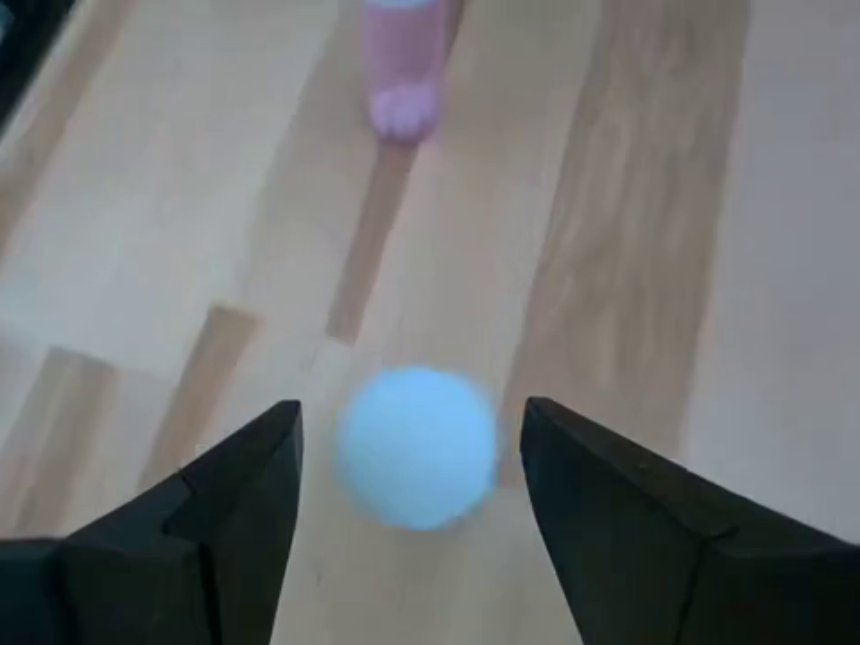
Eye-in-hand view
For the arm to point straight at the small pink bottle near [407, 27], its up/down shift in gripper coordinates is 7.4 centimetres up.
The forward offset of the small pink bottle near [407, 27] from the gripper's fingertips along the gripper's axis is 5.9 centimetres.
